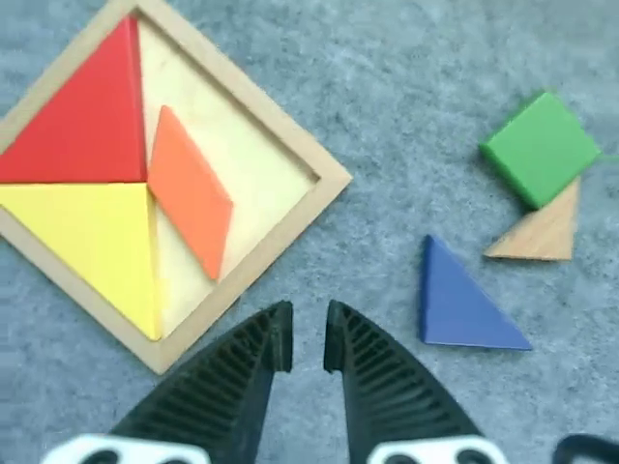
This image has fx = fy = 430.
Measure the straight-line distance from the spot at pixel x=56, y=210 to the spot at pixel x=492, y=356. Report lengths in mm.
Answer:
196 mm
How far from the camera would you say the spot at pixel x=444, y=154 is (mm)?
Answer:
188 mm
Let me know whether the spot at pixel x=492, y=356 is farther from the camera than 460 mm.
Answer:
Nope
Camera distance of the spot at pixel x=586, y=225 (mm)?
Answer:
188 mm
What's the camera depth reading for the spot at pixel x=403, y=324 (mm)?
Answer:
193 mm
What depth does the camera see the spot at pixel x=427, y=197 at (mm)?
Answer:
189 mm
